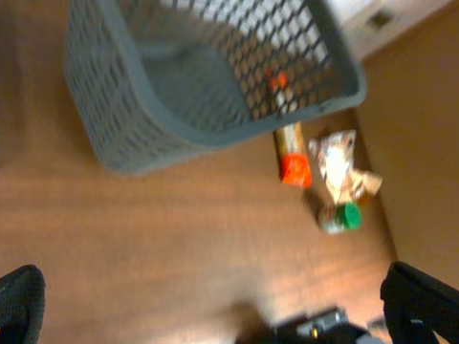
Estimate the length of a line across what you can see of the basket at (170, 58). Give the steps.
Actual span ≈ 47.0 cm
Edges: (69, 86), (364, 86)
Apparent span = 364 - 69 = 295 px
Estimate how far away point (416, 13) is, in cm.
88.5
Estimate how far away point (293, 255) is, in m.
0.702
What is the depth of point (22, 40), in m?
0.487
